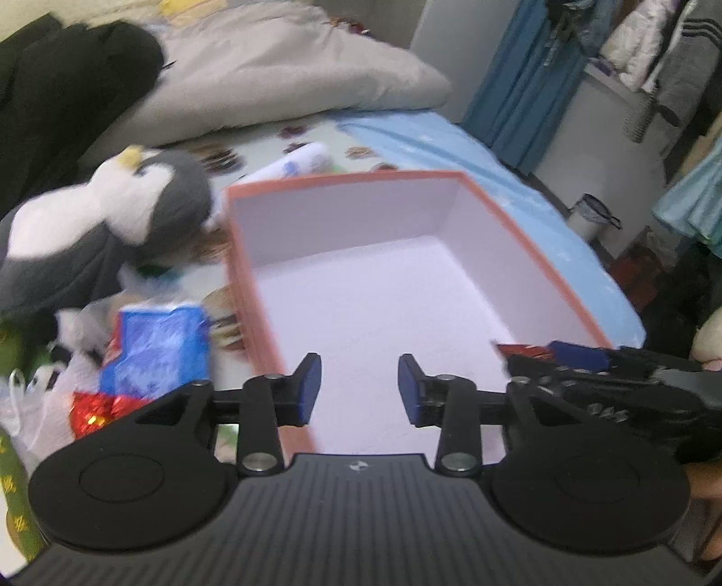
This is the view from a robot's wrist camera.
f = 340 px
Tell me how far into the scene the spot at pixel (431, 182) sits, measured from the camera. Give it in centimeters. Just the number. 41.6
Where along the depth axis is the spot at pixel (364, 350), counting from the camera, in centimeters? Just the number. 35.8
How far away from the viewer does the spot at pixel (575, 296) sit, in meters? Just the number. 0.315
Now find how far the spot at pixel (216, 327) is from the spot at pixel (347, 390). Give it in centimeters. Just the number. 15.1
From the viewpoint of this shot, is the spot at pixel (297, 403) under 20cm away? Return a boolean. true
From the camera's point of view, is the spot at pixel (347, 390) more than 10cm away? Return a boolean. true
